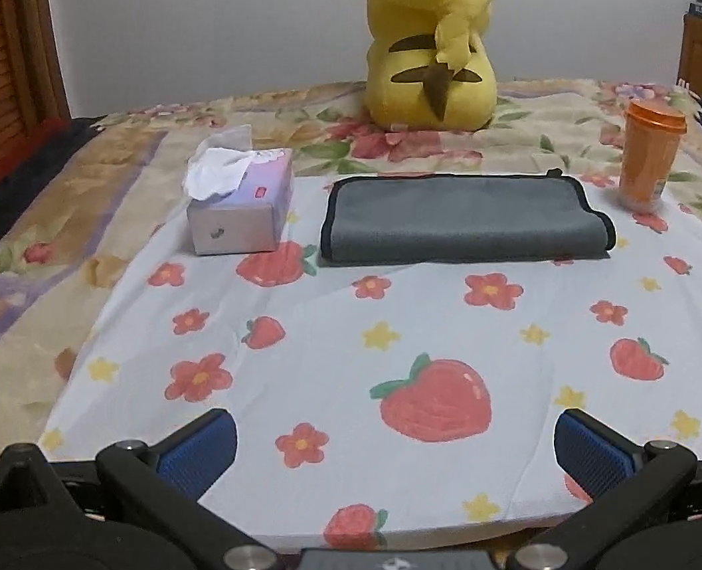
Could you check which is nearer to the camera, the strawberry sheet at (429, 345) or the towel at (463, 219)?
strawberry sheet
Please tell me the depth of the point at (595, 1) as seen from the camera. Give it in cm. Digits only.
152.5
Am I right that the point at (650, 76) is closer to the camera than the point at (357, 346), or not?
No
Please determine how far apart the strawberry sheet at (429, 345) and the towel at (463, 219) are. Give it in cm. Digits only.
17.7
Pick the nearer of the point at (139, 93) and the point at (386, 339).
point at (386, 339)
Do you think the point at (290, 185) or the point at (551, 36) is closer to the camera?
point at (290, 185)
